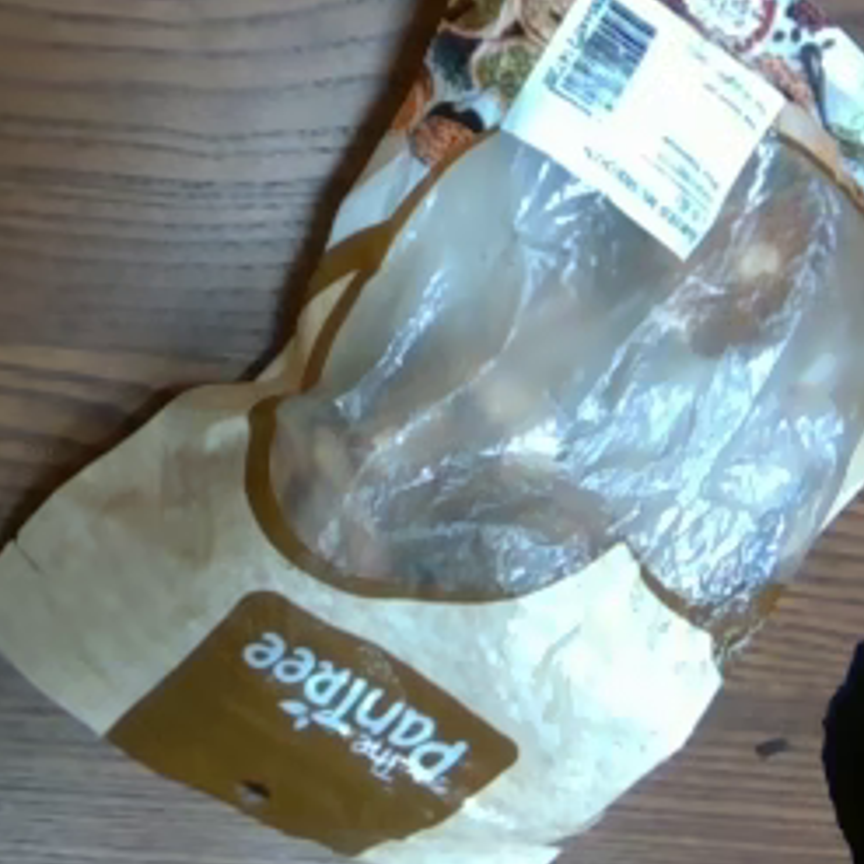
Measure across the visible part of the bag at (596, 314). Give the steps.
Real size ≈ 21.2 cm
Endpoints: (193, 786), (839, 31)
Apparent size = √((839 - 193)² + (786 - 31)²) = 994 px
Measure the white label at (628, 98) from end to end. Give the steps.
Real size ≈ 4.4 cm
Endpoints: (553, 43), (736, 177)
Apparent size = √((736 - 553)² + (177 - 43)²) = 227 px
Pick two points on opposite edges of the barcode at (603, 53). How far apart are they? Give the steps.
Real size ≈ 2.0 cm
Endpoints: (574, 100), (631, 11)
Apparent size = √((631 - 574)² + (100 - 11)²) = 106 px
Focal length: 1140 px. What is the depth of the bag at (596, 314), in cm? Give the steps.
Depth = focal length · real size / apparent size = 1140 · 21.2 / 994 = 24.3 cm
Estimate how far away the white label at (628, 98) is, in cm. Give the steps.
Depth = focal length · real size / apparent size = 1140 · 4.4 / 227 = 22.1 cm
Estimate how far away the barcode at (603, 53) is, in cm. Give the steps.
Depth = focal length · real size / apparent size = 1140 · 2.0 / 106 = 21.5 cm
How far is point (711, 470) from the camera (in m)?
0.226
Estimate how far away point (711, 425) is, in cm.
22.4
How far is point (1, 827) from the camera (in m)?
0.269
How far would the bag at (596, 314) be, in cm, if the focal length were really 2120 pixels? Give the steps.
Depth = focal length · real size / apparent size = 2120 · 21.2 / 994 = 45.2 cm
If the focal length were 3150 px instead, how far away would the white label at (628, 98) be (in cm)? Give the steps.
Depth = focal length · real size / apparent size = 3150 · 4.4 / 227 = 61.1 cm
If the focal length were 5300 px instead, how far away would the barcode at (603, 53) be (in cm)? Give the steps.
Depth = focal length · real size / apparent size = 5300 · 2.0 / 106 = 100.0 cm
